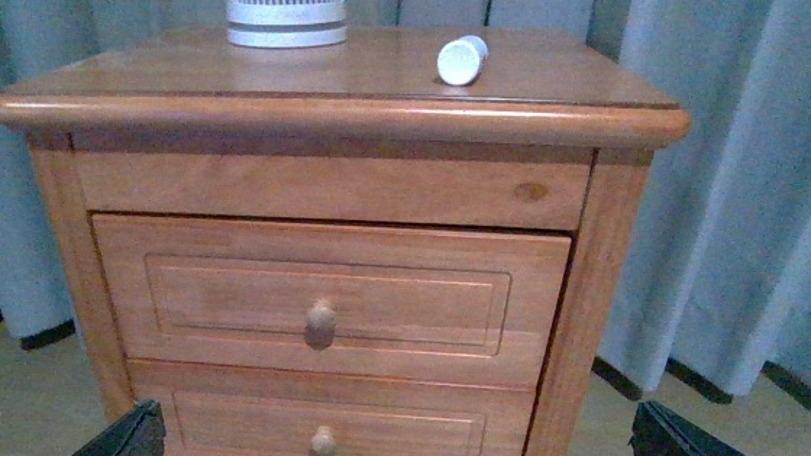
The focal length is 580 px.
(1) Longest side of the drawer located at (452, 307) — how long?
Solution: approximately 0.371m
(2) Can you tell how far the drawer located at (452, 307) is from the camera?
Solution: approximately 0.467m
